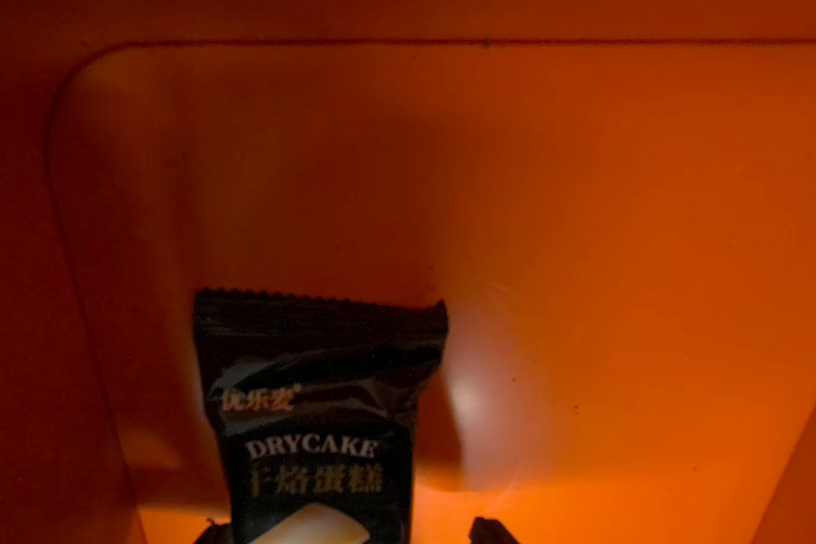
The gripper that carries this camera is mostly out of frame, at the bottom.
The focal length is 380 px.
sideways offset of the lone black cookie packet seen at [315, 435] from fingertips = 0.9cm left
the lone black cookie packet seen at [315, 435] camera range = 8.5cm
